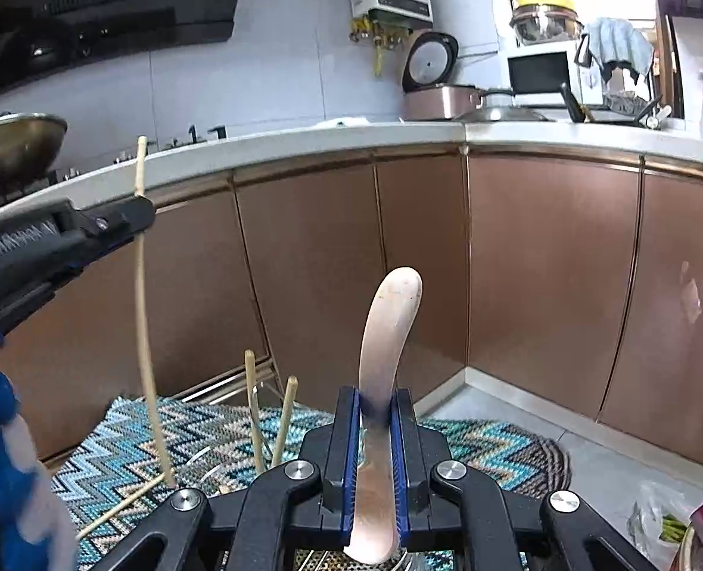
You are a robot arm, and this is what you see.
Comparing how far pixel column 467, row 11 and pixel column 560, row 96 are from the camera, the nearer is pixel column 560, row 96.
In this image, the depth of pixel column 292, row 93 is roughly 112.7 cm.
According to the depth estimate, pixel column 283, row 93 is 110.8 cm from the camera.
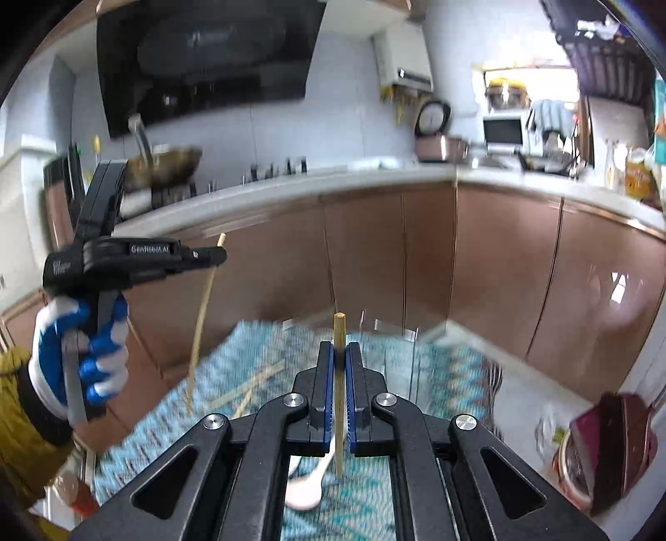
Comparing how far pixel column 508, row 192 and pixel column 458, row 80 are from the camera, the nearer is pixel column 508, row 192.
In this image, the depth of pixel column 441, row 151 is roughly 118.2 cm.
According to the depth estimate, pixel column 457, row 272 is 105.0 cm from the camera.
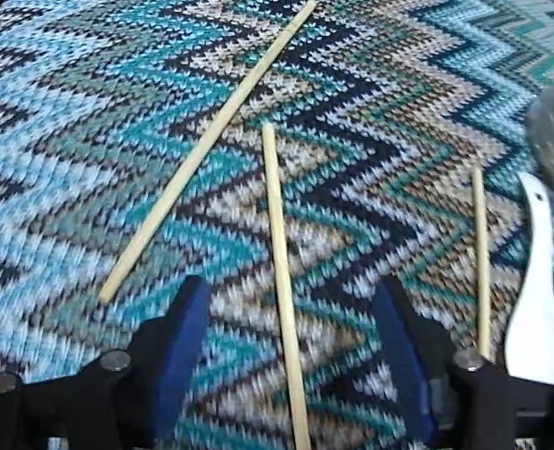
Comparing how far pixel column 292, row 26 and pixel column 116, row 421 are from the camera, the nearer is pixel column 116, row 421.
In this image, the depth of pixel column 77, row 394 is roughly 7.2 cm.
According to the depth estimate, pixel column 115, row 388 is 7.6 cm from the camera.
